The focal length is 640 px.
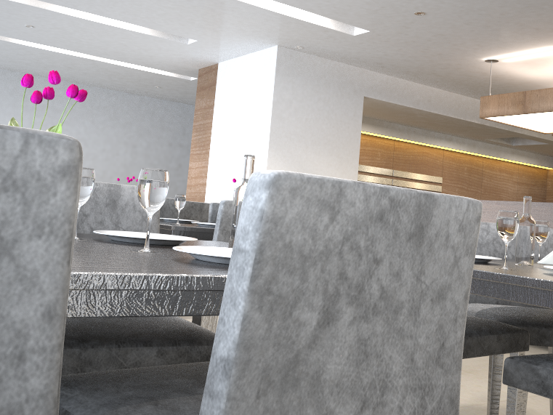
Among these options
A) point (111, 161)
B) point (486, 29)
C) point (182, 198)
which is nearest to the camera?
point (182, 198)

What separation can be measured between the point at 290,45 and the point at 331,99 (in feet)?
2.72

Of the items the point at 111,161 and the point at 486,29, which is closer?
the point at 486,29

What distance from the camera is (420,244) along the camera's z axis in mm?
787

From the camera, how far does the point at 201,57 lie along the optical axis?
7543 millimetres

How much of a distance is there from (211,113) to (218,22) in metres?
1.85

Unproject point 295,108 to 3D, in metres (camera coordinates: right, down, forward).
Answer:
(0.20, -1.06, 6.83)

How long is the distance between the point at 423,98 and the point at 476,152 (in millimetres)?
2696

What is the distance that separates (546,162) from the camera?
11.3 metres

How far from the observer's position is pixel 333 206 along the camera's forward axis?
69cm

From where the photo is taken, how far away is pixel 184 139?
11089mm

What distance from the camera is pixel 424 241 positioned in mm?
791

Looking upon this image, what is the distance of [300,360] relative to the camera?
69 cm

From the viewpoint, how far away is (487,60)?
21.4 ft

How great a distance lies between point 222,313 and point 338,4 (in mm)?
4935

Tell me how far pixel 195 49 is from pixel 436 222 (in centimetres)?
672

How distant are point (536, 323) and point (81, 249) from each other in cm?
156

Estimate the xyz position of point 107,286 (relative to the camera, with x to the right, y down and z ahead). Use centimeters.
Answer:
(-19, 9, 73)

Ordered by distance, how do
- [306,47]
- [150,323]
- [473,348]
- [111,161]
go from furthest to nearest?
[111,161]
[306,47]
[473,348]
[150,323]

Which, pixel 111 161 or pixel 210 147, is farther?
pixel 111 161

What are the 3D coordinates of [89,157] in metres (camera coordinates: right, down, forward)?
(-2.97, -0.80, 10.18)

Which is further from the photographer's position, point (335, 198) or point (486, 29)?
point (486, 29)

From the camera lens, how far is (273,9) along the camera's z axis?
555cm
